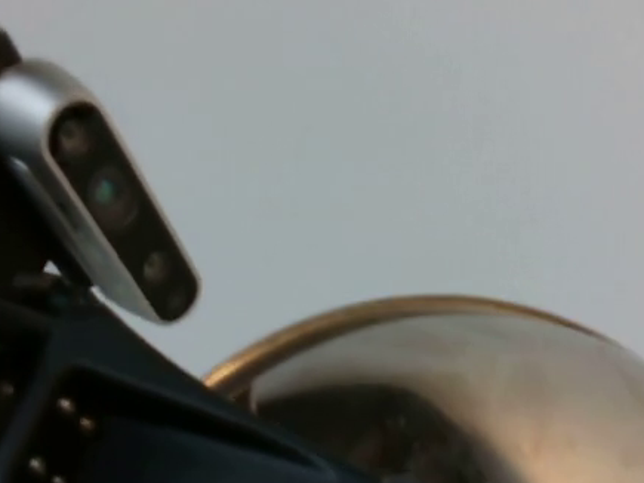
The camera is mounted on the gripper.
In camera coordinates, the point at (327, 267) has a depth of 539 millimeters.
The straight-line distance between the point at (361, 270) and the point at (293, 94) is 111 millimeters.
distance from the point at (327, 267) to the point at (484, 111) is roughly 128 millimeters
